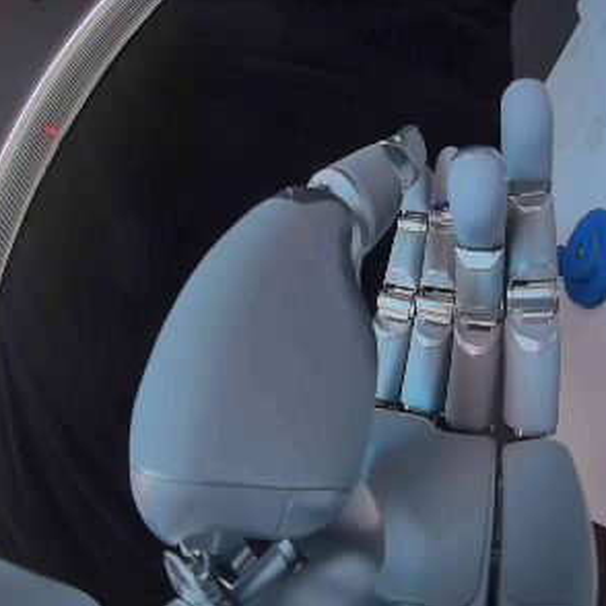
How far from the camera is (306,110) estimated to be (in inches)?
27.21

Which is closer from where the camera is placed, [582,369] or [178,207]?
[582,369]

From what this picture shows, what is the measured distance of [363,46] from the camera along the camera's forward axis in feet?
2.23

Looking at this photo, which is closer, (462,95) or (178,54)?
(462,95)

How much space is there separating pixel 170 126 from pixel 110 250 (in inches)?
14.12

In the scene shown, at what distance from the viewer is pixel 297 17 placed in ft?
2.40

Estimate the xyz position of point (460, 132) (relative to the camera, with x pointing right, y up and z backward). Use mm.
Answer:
(421, 360, -607)

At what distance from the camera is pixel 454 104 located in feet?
2.01

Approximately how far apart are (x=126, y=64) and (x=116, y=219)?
22.72 inches

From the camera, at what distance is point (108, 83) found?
2.814 feet

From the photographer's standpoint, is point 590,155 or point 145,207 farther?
point 145,207

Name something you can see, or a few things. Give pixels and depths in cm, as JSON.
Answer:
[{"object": "gear", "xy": [592, 254], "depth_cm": 12.3}]

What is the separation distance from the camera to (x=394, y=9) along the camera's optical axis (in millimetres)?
669

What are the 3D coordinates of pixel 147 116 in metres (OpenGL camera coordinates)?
(-0.552, 0.478, -0.790)

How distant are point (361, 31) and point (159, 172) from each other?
72.2 centimetres

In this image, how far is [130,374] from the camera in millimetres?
695

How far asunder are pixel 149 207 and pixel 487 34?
1.17m

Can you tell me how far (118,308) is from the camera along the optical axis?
72.4cm
